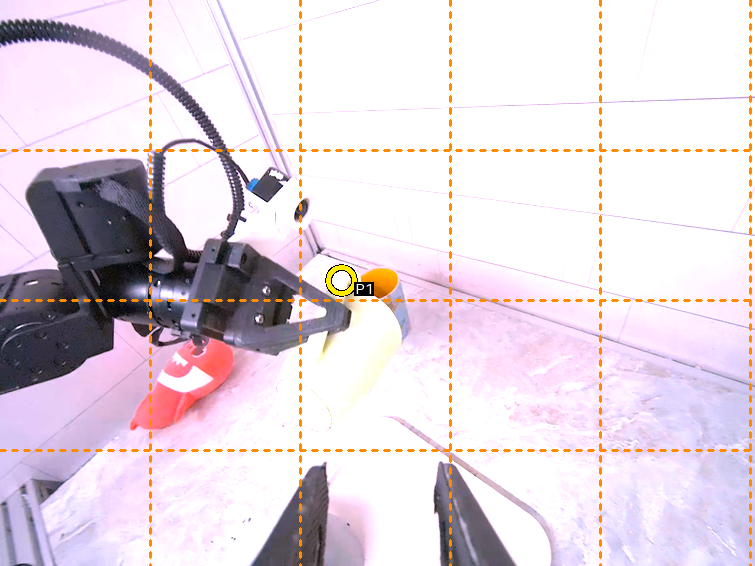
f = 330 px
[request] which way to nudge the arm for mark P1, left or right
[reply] Left
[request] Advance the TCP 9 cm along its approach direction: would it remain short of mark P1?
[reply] Yes
